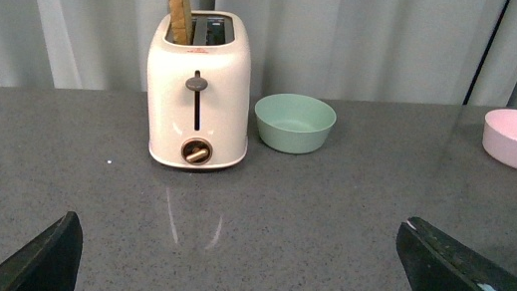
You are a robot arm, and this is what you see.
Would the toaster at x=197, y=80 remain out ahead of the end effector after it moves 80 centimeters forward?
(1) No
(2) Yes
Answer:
1
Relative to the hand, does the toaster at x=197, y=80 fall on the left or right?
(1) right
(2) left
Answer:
2
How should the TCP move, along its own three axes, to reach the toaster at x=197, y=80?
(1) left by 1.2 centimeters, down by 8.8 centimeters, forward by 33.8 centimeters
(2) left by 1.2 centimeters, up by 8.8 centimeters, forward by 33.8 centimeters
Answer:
1
